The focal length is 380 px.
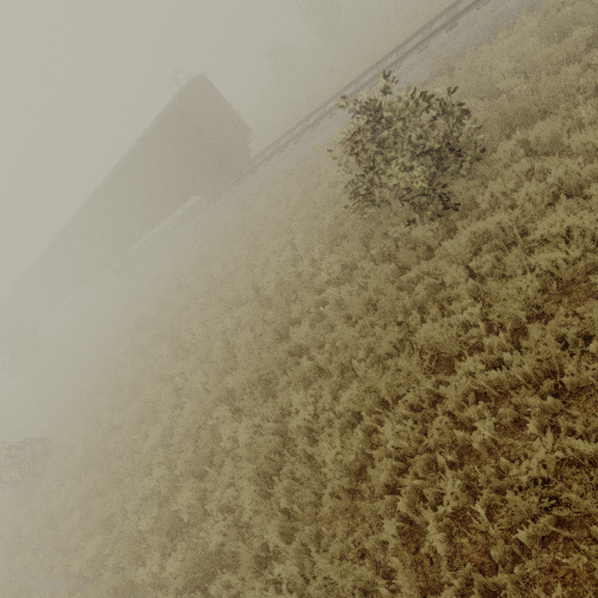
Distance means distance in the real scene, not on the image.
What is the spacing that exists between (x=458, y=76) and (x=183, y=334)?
12.1m

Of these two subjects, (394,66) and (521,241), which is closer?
(521,241)

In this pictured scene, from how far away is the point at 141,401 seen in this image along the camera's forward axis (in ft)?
39.4

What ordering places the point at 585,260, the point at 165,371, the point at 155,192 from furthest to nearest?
the point at 155,192 → the point at 165,371 → the point at 585,260

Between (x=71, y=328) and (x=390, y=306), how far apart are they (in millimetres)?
31010

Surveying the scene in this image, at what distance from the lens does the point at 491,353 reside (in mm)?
5699

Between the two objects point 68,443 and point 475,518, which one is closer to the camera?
point 475,518

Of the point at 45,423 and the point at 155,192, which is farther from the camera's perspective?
the point at 155,192

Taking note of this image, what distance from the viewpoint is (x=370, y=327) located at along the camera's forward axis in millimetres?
7564

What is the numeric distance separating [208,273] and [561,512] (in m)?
14.0

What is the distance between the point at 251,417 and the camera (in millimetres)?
8143

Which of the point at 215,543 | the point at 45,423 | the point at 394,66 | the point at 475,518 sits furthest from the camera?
the point at 45,423

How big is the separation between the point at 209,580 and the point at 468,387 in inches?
217

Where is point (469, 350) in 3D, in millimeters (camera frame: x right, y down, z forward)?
(2668, 819, 6070)

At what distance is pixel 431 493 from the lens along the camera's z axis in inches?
188

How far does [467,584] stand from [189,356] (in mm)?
10202

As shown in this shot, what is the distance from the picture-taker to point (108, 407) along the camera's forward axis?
551 inches

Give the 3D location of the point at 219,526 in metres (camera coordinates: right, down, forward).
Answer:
(-1.39, 3.93, 6.38)

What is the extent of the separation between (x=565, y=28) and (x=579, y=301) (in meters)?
7.90

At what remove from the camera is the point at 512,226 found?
6.59 metres

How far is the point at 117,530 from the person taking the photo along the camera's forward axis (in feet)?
26.3

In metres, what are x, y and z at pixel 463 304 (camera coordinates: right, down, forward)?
(2.69, 0.11, 6.37)

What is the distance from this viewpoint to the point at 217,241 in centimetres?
1812
